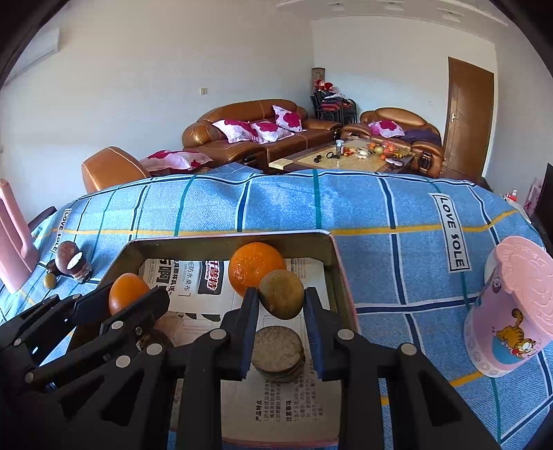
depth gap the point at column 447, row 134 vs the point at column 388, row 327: 2.34m
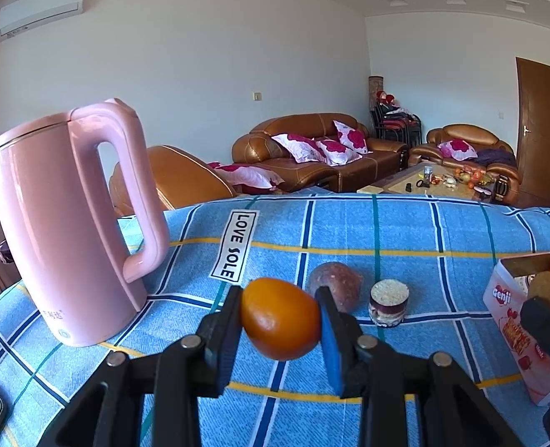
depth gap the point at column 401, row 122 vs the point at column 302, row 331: 3.08m
